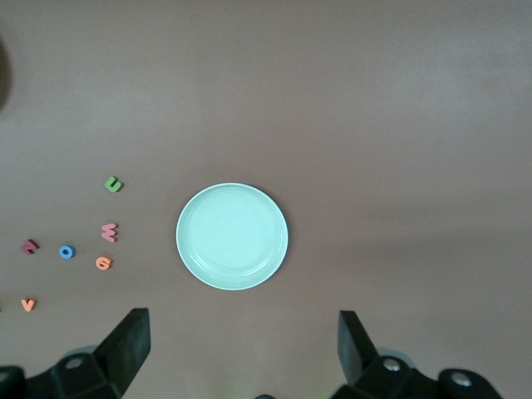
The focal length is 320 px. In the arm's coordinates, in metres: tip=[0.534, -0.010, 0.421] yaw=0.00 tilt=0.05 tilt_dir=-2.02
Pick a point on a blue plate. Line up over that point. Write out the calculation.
Blue plate: at (231, 232)
Where the gripper would land: (264, 198)
Offset right in the picture ≈ -0.062 m
Offset up in the picture ≈ -0.065 m
Picture right, in the arm's axes = (cos(yaw), sin(yaw)) = (cos(0.00), sin(0.00)) = (1.000, 0.000)
Picture up, in the arm's axes = (-sin(yaw), cos(yaw)) = (0.000, 1.000)
Move = offset right * picture right + offset up * picture up = -0.062 * (1.000, 0.000) + (-0.065) * (0.000, 1.000) = (-0.062, -0.065) m
Goal = tip + move = (0.534, -0.010) + (-0.062, -0.065) = (0.472, -0.075) m
Distance to move = sqrt((-0.062)^2 + (-0.065)^2) = 0.090 m
Lined up to begin with (within 0.02 m)? 0.090 >= 0.02, so no
